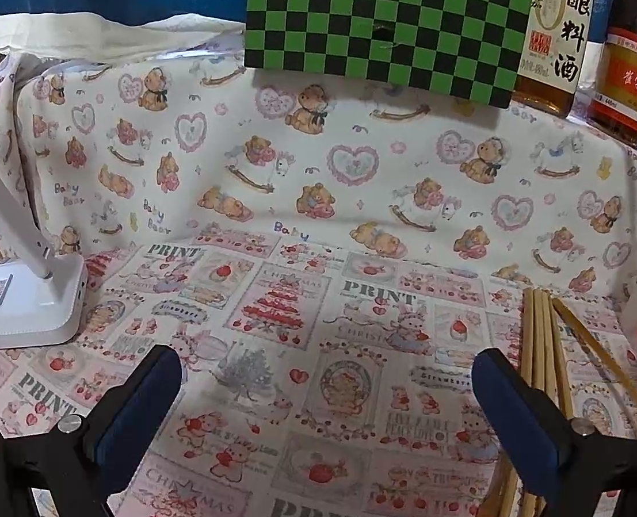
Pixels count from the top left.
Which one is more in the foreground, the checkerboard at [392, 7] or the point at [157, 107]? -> The checkerboard at [392, 7]
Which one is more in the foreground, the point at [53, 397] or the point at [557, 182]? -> The point at [53, 397]
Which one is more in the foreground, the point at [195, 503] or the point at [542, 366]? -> The point at [195, 503]
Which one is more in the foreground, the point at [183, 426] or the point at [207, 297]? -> The point at [183, 426]
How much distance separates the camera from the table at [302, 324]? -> ~22.3 cm
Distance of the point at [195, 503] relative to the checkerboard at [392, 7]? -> ~27.4 cm
